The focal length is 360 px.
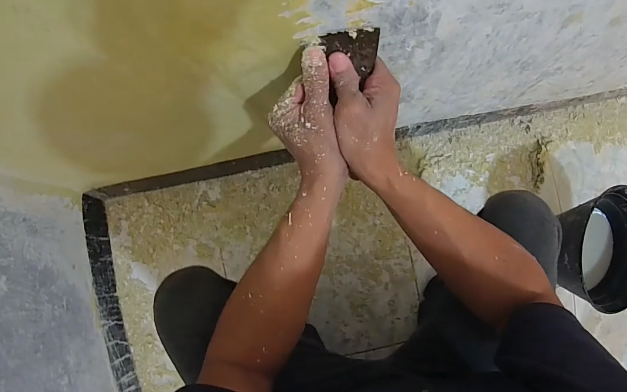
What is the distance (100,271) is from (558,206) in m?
1.080

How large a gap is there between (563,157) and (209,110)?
803mm

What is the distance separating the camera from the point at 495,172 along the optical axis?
731 mm

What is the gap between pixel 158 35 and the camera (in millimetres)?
240

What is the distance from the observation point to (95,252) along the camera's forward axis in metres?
0.711

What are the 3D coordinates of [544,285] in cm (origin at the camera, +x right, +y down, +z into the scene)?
(23.6, 9.9, 30.7)

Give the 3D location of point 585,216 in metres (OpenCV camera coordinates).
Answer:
(0.473, 0.052, 0.497)

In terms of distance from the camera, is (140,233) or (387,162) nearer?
(387,162)

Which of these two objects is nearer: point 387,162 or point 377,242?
point 387,162

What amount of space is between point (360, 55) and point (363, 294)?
0.541 meters

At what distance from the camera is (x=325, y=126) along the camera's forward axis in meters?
0.316

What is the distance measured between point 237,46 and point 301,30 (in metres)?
0.057

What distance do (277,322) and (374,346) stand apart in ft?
1.512

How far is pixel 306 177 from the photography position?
34.4cm

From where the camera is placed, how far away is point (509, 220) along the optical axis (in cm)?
36.9

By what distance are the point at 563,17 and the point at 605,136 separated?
2.164 feet

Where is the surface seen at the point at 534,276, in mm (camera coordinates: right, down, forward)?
(222, 88, 308)

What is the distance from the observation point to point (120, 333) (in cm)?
73.3

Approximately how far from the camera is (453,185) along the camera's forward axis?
28.93 inches

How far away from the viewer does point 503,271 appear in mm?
313
